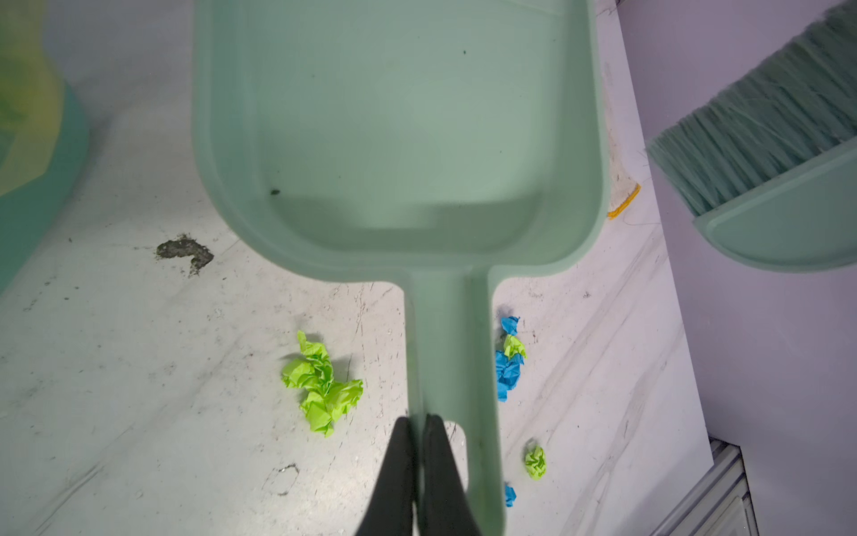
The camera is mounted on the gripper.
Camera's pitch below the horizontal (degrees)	64 deg
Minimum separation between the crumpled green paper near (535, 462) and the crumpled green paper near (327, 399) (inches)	7.8 in
